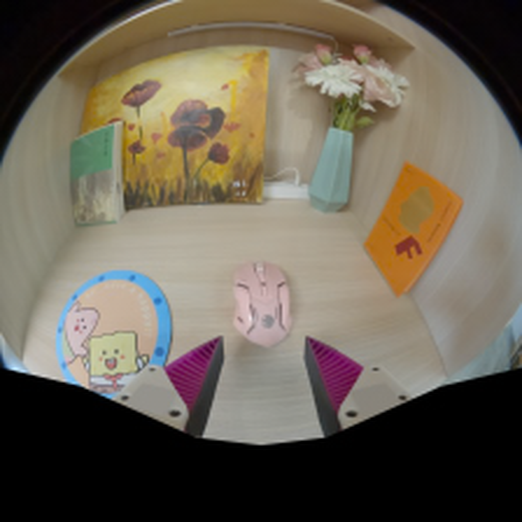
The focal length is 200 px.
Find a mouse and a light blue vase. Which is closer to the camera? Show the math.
Mouse: pixel (262, 292), depth ≈ 22.3 cm
Light blue vase: pixel (329, 192), depth ≈ 40.3 cm
Compare the depths: 22.3 < 40.3
Closer: mouse
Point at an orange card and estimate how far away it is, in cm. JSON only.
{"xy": [420, 210], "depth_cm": 22.6}
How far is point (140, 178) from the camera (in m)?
0.378
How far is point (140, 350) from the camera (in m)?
0.188
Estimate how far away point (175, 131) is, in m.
0.338
